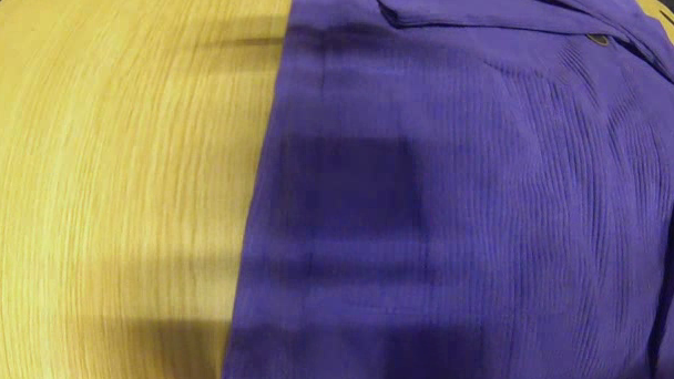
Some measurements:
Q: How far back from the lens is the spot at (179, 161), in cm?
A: Looks like 16cm.
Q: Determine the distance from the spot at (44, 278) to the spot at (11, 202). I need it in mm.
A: Approximately 68mm.
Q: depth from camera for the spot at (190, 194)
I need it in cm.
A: Estimated at 16cm.
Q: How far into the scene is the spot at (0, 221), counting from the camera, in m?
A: Somewhere near 0.15m.
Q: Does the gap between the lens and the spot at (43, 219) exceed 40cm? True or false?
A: False.
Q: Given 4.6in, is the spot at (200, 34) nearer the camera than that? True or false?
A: False.
